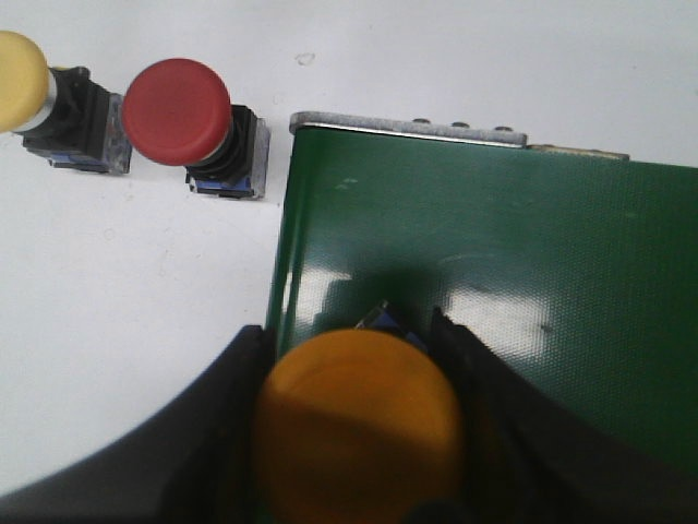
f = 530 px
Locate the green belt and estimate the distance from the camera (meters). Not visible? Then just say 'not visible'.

[492, 239], 0.175m

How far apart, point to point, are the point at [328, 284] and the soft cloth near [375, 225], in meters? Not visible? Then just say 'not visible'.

not visible

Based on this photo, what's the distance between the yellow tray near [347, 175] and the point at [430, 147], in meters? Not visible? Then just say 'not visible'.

not visible

